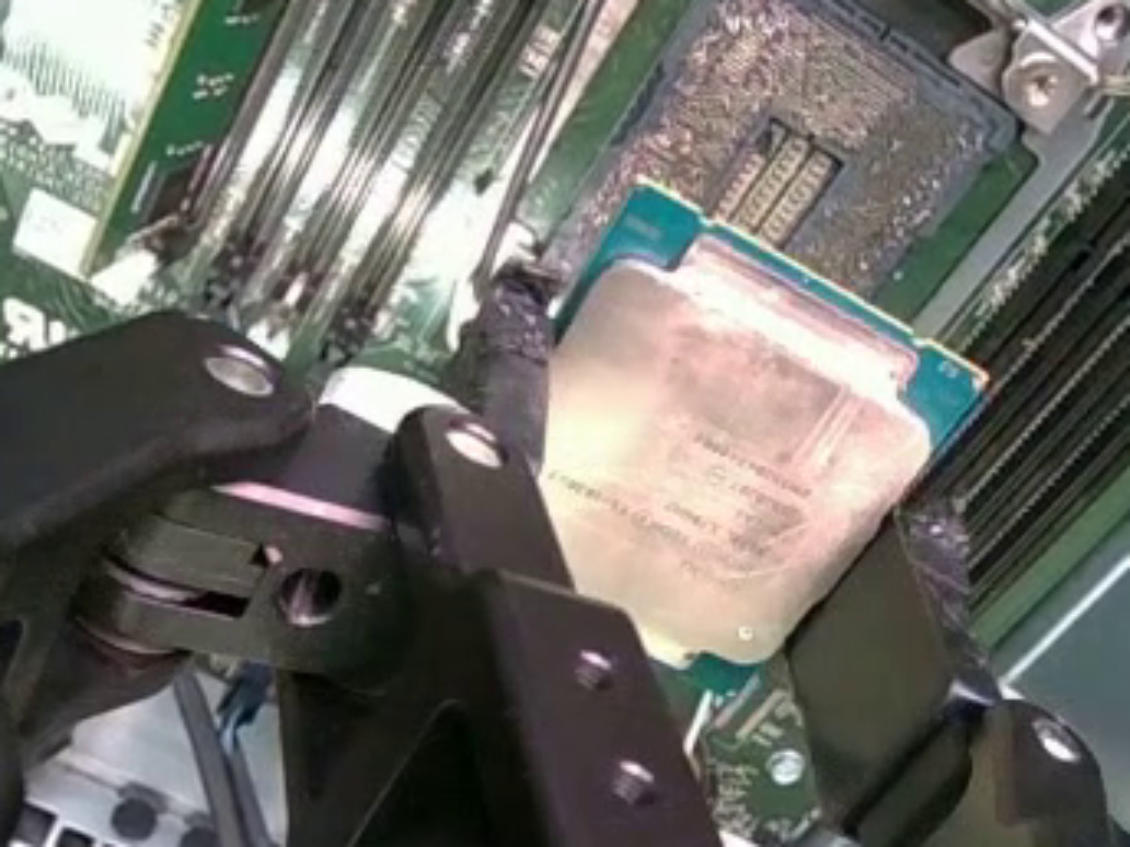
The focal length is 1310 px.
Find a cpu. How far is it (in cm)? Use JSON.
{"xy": [750, 438], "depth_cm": 14.2}
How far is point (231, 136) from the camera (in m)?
0.198
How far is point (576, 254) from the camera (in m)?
0.209
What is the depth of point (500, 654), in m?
0.084
